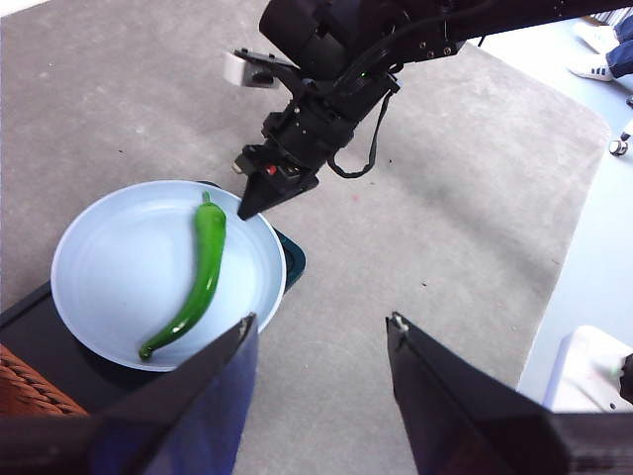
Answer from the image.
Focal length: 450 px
Q: To get the tool pointing straight at the wicker basket @ [26, 397], which way do I go and by how much, in centimeters? Round it. Say it as you would aloud.
A: Twenty centimetres left / thirteen centimetres down
Q: Tell me the sideways offset of the green pepper @ [198, 283] relative to the end effector. Use centimeters. Round it. Say it as you would aloud.
A: Twelve centimetres left
Q: How far does the hand need to go straight ahead to be even with the wicker basket @ [26, 397], in centimeters? Round it. Say it as you would aloud.
A: Thirteen centimetres
Q: In this image, is the blue plate @ [109, 266] less than 20 centimetres from the tips of the fingers? Yes or no?
A: No
Q: By how much should the gripper move forward to bring its tips level with the green pepper @ [198, 283], in centimeters? Round it. Say it as you would aloud.
A: Twenty-six centimetres
